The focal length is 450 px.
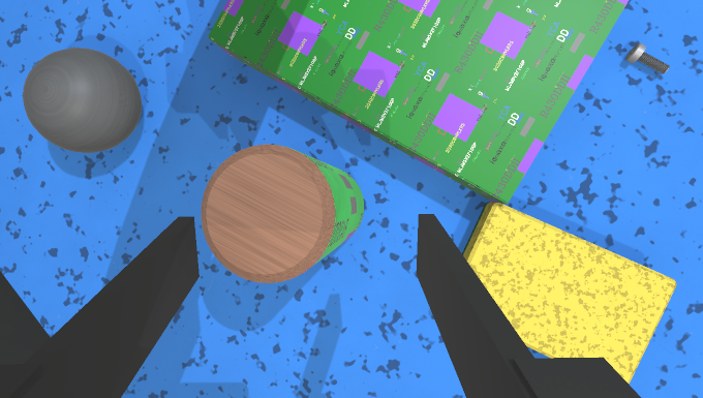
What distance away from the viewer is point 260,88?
0.305 metres

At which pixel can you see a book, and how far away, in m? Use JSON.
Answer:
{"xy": [429, 38], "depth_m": 0.257}

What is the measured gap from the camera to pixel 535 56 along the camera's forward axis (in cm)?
25.1

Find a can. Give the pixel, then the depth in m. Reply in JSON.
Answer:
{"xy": [277, 212], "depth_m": 0.167}

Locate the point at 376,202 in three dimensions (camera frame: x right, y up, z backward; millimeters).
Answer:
(17, -2, -297)

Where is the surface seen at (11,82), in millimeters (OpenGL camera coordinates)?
(-255, 88, -327)

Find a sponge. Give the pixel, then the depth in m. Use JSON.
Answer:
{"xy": [567, 289], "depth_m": 0.256}

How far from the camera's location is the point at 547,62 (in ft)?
0.820

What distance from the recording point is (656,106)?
10.91 inches

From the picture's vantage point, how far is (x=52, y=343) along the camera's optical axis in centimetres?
8.4

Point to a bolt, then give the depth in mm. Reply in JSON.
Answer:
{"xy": [646, 59], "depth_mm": 270}

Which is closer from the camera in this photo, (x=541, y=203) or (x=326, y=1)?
(x=326, y=1)

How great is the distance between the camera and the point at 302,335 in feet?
0.994

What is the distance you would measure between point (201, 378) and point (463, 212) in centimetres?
21.0

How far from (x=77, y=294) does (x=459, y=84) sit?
299 millimetres

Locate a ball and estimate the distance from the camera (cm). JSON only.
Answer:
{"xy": [82, 100], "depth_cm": 25.5}

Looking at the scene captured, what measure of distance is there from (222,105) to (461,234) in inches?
7.18

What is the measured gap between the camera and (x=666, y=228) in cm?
27.7

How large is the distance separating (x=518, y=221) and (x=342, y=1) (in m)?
0.163

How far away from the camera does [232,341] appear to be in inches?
12.15
